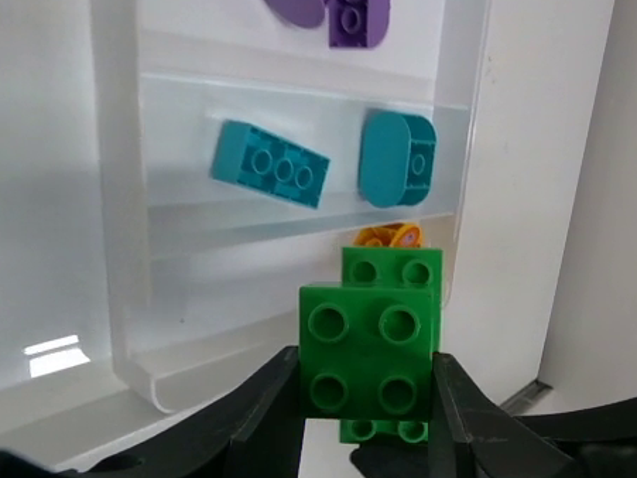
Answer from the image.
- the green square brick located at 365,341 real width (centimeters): 3
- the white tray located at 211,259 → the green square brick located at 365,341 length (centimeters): 20
